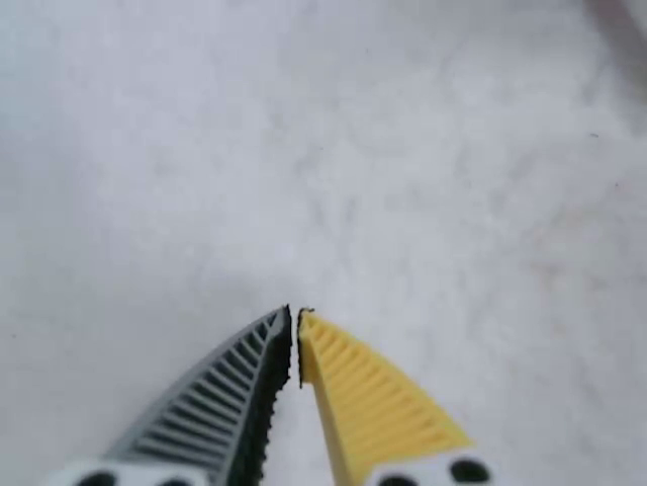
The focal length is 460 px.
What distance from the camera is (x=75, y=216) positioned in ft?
0.486

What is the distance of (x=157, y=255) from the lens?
5.75 inches

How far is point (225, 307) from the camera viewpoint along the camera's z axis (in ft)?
0.473

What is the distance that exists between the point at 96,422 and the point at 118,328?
0.093ft

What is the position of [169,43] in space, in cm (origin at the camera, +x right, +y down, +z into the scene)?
(-5.3, -6.9, 15.7)

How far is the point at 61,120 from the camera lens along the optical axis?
0.500ft

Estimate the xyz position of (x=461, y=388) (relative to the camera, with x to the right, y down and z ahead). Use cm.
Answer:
(4.3, 4.5, 14.4)

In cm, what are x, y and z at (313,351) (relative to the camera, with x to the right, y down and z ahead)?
(-0.3, 2.6, 11.2)

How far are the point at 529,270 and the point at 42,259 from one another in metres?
0.157

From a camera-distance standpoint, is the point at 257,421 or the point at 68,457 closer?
the point at 257,421

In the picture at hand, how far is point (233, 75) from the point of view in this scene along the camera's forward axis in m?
0.156

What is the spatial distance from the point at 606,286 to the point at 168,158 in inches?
6.06

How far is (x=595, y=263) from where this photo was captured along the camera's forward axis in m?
0.156

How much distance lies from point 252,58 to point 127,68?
4.2cm

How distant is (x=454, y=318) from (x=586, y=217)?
59 millimetres

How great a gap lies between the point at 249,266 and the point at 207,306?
0.018 meters

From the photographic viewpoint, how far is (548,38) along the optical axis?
0.549 ft

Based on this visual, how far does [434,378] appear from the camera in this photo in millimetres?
144

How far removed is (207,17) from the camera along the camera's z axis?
161mm
